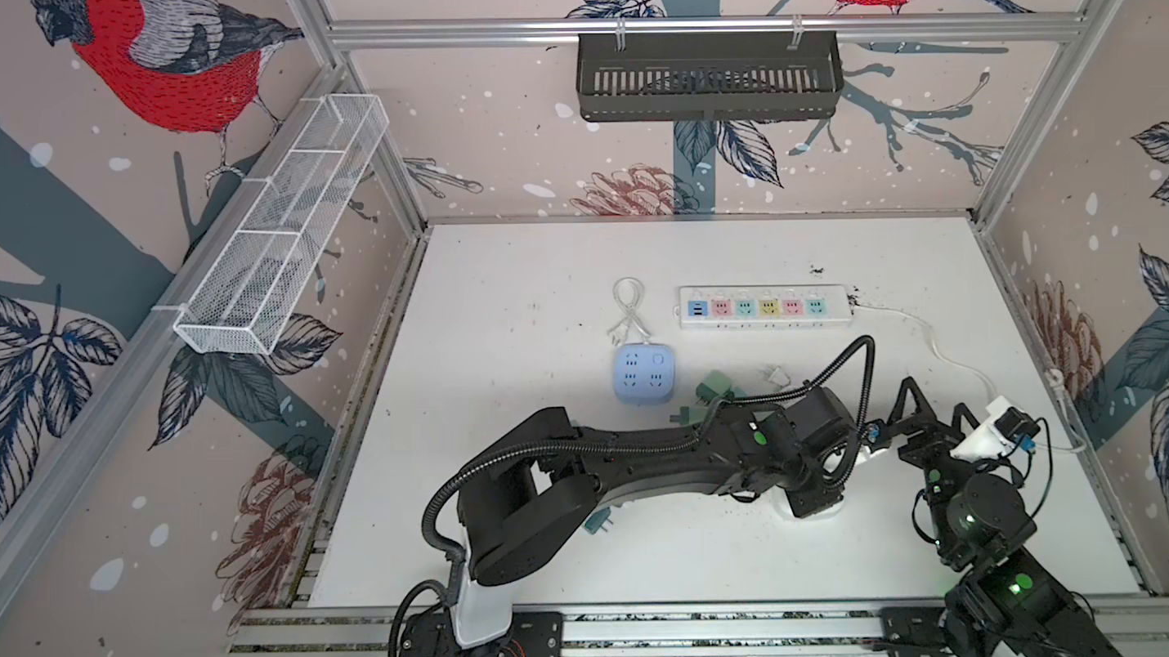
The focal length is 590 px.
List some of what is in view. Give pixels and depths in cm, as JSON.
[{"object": "blue square socket hub", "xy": [643, 372], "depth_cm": 97.5}, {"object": "green plug adapter", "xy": [717, 383], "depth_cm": 97.9}, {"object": "white multicolour power strip", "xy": [700, 306], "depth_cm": 106.3}, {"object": "white blue hub cable", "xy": [628, 291], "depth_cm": 111.3}, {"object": "white power strip cable", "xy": [949, 362], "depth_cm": 101.0}]
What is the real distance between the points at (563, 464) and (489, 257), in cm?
76.4
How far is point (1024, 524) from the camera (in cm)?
55.5
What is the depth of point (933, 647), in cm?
73.9
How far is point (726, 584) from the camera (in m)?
0.800
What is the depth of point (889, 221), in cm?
123.8
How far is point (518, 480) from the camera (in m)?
0.504
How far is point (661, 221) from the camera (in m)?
1.288
